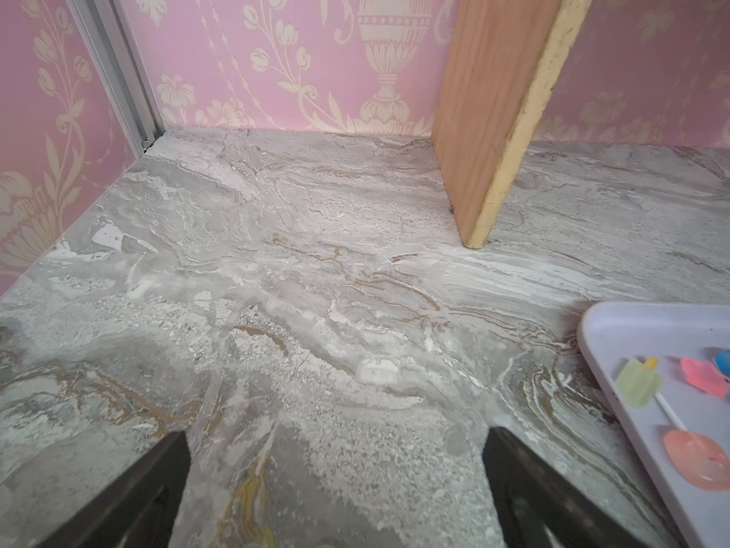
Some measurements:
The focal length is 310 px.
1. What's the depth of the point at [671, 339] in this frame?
It's 8.1 inches away.
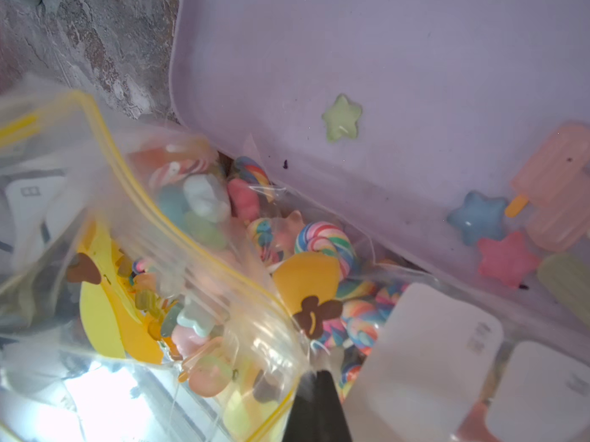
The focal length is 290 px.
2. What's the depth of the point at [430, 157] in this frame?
It's 4.9 inches away.
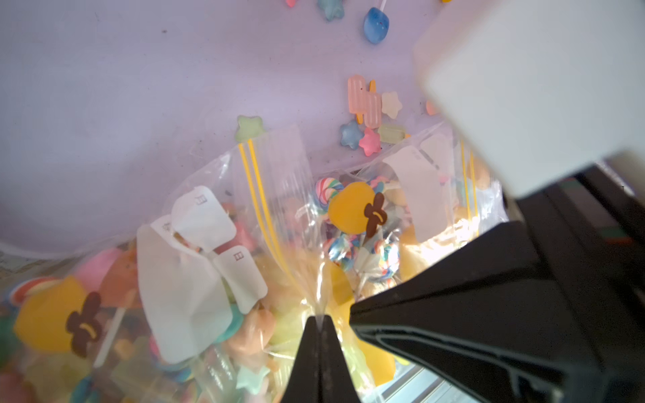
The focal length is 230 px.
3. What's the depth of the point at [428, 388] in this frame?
It's 8.8 inches away.
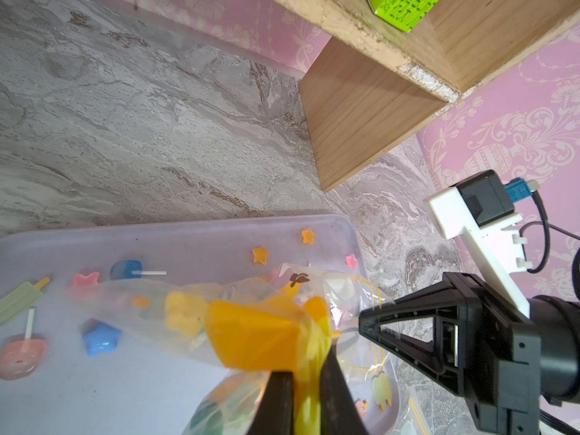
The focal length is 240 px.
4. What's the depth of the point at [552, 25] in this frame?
It's 6.5 inches away.
